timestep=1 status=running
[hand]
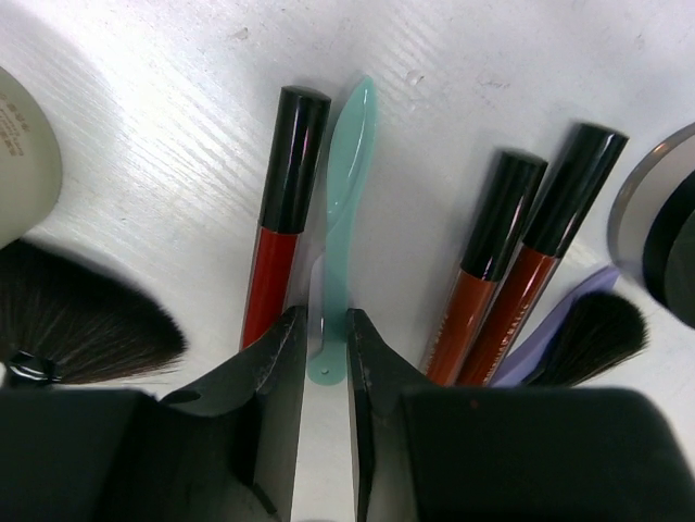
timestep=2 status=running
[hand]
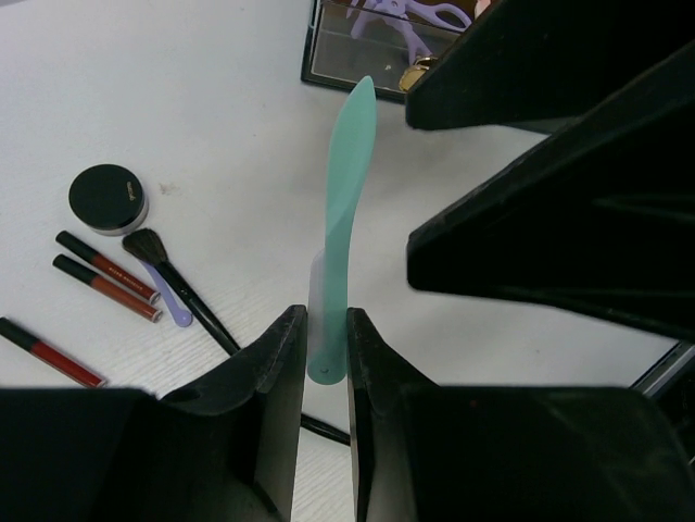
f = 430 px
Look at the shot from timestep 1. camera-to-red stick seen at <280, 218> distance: 4.7 inches
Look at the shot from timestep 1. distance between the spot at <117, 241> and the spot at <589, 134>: 5.6 inches
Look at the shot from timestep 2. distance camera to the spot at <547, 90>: 5.3 inches
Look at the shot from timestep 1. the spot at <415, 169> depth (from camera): 4.9 inches
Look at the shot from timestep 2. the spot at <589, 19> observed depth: 4.8 inches
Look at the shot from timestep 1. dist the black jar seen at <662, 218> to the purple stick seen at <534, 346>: 2.4 inches
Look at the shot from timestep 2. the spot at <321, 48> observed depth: 11.8 inches
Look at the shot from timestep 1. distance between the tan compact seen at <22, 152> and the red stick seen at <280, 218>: 2.6 inches
